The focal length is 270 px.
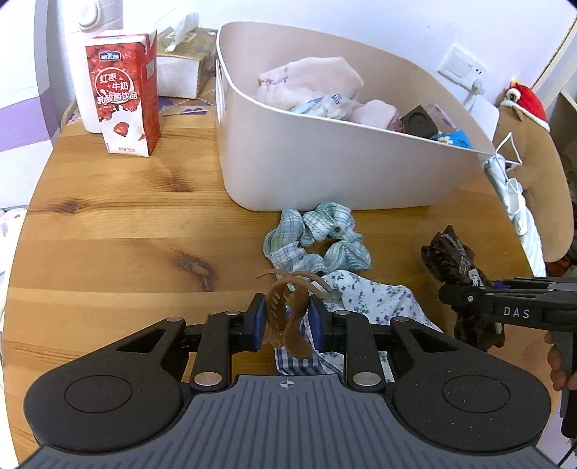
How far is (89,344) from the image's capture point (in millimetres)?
153

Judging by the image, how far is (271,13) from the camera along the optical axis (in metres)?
0.346

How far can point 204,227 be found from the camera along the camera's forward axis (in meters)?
0.229

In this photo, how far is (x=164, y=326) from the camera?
0.282 feet

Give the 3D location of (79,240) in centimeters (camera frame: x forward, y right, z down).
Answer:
(19.1, -18.7, 0.5)

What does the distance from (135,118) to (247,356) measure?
0.234 metres

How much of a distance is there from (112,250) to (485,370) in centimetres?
25.2

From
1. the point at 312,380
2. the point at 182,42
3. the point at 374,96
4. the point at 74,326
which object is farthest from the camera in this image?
the point at 374,96

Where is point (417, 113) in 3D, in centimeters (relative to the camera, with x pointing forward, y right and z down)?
(26.4, 15.5, -14.2)

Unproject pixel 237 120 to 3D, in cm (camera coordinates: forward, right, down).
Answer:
(16.2, -3.2, -7.4)

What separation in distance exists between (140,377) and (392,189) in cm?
24.7

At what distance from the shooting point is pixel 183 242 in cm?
21.7

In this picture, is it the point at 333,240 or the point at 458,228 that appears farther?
the point at 458,228

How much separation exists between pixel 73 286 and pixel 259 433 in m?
0.216

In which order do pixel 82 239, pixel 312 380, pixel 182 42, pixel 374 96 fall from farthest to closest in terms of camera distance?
pixel 374 96 > pixel 182 42 > pixel 82 239 > pixel 312 380

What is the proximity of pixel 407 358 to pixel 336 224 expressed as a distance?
163 millimetres

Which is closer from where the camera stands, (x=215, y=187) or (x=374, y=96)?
(x=215, y=187)

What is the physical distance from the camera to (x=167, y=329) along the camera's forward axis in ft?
0.274

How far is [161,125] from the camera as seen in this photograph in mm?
282

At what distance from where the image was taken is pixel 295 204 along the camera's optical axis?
9.21 inches

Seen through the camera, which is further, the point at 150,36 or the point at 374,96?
the point at 374,96

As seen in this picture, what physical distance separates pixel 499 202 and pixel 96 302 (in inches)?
25.21

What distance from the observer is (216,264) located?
0.215 meters
